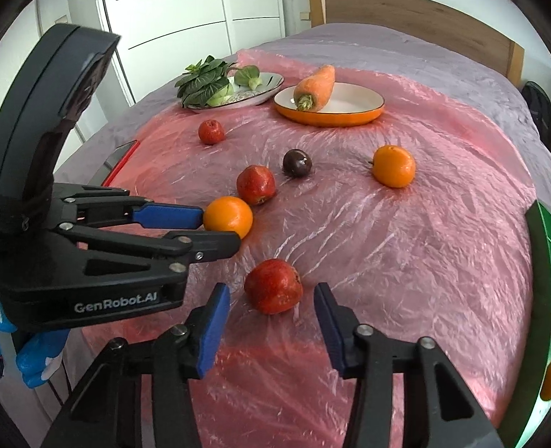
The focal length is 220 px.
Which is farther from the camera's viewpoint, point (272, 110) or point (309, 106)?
point (272, 110)

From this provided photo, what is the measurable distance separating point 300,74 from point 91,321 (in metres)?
0.486

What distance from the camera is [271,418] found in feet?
0.268

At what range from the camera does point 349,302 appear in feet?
0.399

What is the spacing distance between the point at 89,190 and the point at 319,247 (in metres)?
0.173

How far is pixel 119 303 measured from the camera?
0.059 metres

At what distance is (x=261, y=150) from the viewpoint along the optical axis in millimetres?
229

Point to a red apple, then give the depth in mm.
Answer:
[273, 287], 123 mm

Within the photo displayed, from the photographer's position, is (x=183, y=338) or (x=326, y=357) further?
(x=326, y=357)

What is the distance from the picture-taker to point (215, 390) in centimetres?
9.3

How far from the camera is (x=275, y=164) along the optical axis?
0.696ft

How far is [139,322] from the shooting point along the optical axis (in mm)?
116

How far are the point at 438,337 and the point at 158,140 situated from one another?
1.244 feet

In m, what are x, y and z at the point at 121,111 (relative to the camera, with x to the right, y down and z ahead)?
(-0.781, -0.584, 0.813)

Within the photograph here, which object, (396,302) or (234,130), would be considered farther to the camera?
(234,130)

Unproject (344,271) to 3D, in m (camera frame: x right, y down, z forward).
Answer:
(0.044, 0.030, 0.135)

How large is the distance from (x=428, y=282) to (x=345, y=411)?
0.095 m

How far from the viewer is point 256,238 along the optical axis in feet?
0.548
